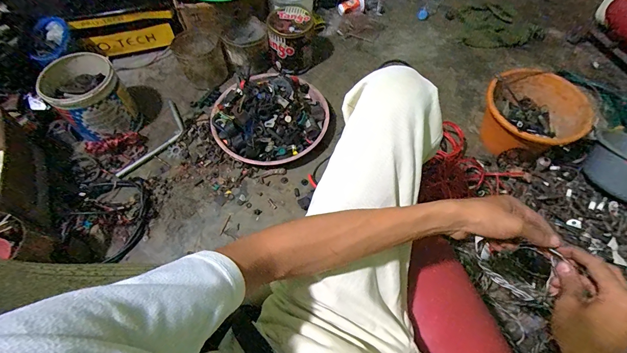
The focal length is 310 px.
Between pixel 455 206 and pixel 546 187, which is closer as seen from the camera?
pixel 455 206

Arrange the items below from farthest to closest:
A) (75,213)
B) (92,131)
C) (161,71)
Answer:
(161,71) > (92,131) > (75,213)

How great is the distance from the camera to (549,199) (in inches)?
31.29

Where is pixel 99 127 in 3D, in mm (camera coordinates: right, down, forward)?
(-576, -131, 835)

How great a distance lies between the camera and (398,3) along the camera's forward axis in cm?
121.4

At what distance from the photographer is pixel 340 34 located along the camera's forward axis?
1116 mm

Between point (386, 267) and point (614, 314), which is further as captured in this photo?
point (386, 267)

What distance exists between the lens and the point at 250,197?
824 mm

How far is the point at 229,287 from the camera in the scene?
276 millimetres

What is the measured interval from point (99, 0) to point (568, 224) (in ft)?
4.581

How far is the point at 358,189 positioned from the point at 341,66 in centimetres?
77.6

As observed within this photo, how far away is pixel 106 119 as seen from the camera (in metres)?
0.832

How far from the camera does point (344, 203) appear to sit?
1.346ft

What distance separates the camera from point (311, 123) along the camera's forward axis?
0.865 m

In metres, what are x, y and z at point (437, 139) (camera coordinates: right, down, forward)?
(0.171, -0.051, 0.427)

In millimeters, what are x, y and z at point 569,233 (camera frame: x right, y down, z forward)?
(618, 136, 748)

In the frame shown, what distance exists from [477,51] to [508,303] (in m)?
0.860

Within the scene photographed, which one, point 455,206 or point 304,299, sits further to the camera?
point 304,299

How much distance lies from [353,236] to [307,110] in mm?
575

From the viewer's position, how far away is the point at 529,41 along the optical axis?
1.120 metres

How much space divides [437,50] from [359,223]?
0.984m

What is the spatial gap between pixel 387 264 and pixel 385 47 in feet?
3.011

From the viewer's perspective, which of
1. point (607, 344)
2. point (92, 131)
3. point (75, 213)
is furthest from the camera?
point (92, 131)
